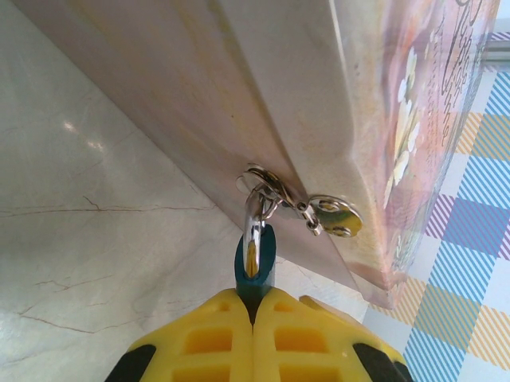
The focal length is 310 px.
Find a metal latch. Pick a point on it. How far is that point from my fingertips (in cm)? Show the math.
Where the fingertips would meet: pixel (253, 310), depth ≈ 9.3 cm
Metal latch: pixel (330, 214), depth ≈ 7.5 cm
Ahead = object depth − fingertip depth = 7.5 − 9.3 = -1.8 cm
Right of the fingertips ≈ 1.8 cm
Down from the fingertips ≈ -3.0 cm
Straight-line distance = √(ahead² + right² + down²) = √((-1.8)² + 1.8² + (-3.0)²) = 3.9 cm
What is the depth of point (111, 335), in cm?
12.9
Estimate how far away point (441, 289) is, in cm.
58.1
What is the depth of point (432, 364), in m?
0.562
